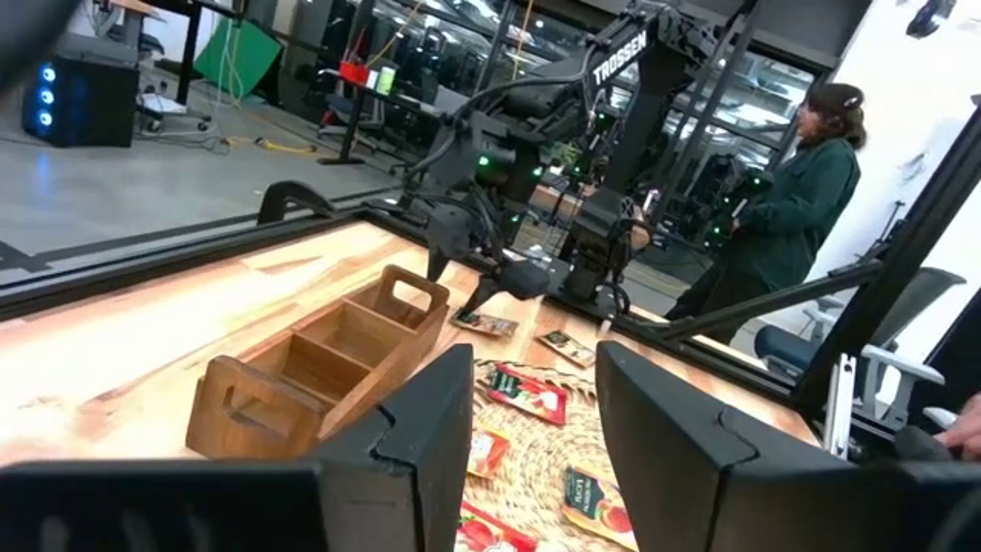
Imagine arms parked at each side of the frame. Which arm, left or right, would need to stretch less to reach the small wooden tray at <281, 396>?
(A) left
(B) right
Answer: (A)
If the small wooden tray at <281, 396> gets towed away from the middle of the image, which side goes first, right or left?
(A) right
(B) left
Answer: (B)
